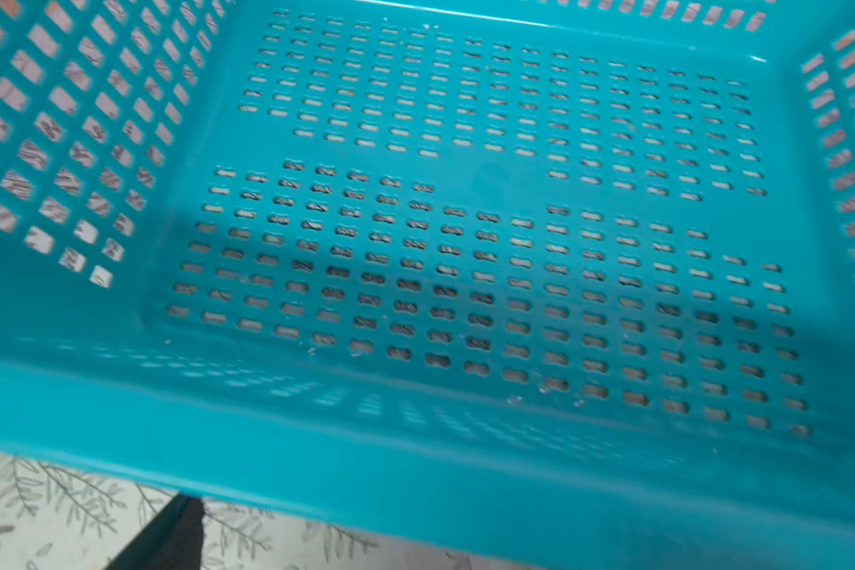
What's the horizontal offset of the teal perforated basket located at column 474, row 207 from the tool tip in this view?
0.045 metres right to line up with the teal perforated basket located at column 474, row 207.
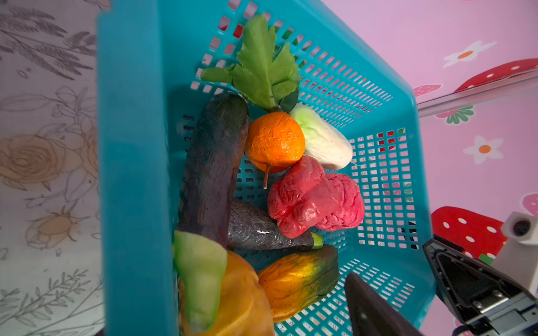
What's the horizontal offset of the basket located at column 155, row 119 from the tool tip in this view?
0.036 metres left to line up with the basket located at column 155, row 119.
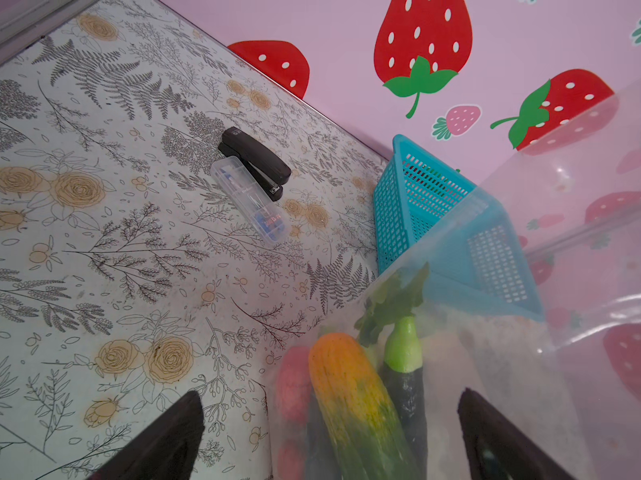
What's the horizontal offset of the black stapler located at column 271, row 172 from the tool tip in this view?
0.079 metres left to line up with the black stapler located at column 271, row 172.
